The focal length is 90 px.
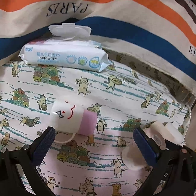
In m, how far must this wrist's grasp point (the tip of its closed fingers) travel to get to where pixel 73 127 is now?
0.086

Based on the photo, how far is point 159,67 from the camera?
0.831 ft

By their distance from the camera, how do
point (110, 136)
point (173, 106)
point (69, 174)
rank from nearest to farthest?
point (69, 174) → point (110, 136) → point (173, 106)

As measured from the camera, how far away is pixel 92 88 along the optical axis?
22.8 cm

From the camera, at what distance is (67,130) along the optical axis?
19.7 cm

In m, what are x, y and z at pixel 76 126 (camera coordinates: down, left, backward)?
(0.063, 0.047, -0.196)

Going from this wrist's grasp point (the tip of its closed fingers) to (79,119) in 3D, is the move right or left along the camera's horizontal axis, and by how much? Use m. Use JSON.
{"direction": "left", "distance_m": 0.034}

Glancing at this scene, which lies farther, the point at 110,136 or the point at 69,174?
the point at 110,136

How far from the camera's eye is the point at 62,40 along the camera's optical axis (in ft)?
0.586

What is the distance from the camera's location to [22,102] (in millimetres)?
230

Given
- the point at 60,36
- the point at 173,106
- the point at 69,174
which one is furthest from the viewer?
the point at 173,106

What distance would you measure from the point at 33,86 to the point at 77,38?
0.575ft

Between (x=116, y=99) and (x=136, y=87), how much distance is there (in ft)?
0.220

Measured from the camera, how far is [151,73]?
1.276 feet

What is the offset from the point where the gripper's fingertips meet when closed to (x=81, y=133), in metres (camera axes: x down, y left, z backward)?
(0.047, 0.033, -0.080)

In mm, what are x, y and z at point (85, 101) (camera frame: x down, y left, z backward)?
(11, 34, -254)

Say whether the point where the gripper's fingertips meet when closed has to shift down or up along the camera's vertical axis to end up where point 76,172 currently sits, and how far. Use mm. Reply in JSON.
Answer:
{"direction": "down", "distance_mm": 119}

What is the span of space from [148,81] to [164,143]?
238 millimetres

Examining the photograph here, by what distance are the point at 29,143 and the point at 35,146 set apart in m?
0.156

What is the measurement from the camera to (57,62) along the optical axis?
0.583ft

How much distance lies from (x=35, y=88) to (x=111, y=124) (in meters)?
0.259

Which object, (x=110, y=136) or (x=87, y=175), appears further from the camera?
(x=110, y=136)

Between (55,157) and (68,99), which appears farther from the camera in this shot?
(68,99)

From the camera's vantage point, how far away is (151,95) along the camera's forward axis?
0.257 metres

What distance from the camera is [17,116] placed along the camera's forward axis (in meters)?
0.197

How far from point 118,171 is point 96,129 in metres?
0.144

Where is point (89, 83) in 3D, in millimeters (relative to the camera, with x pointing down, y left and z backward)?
(-34, 19, -220)
